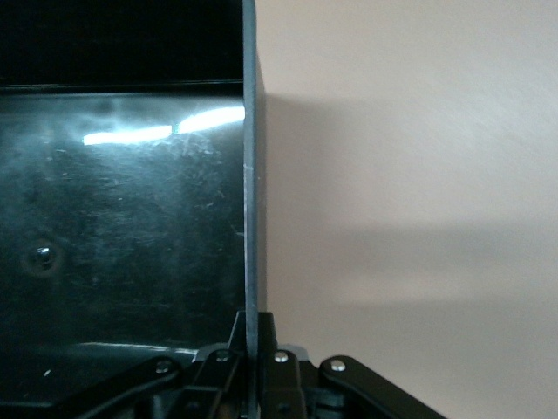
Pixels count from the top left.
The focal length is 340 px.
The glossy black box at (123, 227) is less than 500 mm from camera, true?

yep

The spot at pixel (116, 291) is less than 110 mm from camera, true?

nope

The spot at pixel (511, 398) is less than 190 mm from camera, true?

nope

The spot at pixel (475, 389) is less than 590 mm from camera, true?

yep

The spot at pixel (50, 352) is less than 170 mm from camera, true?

nope

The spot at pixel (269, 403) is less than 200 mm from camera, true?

yep

